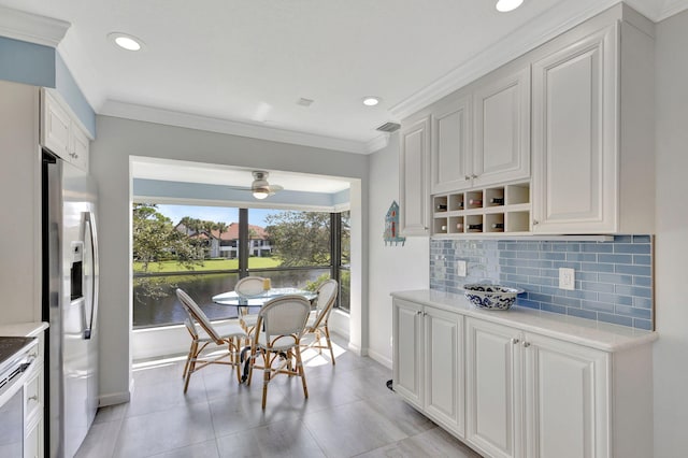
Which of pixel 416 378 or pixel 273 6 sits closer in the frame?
pixel 273 6

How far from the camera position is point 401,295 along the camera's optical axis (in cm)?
291

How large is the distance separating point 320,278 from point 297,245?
29.0 inches

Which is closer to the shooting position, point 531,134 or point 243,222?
point 531,134

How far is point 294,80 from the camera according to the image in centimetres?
253

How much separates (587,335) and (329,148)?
3055 millimetres

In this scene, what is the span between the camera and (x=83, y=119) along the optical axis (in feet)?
8.14

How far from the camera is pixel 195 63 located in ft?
7.52

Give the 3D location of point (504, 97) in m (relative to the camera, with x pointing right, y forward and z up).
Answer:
(1.00, 2.12, 0.82)

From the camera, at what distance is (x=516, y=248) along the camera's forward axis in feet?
7.97

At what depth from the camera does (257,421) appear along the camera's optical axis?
107 inches

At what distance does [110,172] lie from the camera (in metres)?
2.96

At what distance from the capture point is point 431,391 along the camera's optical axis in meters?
2.56

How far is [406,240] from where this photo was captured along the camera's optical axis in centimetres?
362

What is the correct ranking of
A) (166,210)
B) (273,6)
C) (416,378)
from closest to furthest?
(273,6), (416,378), (166,210)

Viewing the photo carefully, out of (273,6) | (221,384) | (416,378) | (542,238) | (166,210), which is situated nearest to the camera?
(273,6)

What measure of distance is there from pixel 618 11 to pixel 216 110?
2.86 metres

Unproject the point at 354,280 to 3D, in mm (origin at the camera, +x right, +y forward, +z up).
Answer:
(132, 4395, -661)

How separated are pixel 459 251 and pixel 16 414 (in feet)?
9.49

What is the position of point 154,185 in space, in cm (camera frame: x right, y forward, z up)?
(-269, 482, 62)

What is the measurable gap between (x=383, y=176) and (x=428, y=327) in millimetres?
1974

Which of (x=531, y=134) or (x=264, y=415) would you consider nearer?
(x=531, y=134)

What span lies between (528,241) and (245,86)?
2364 mm
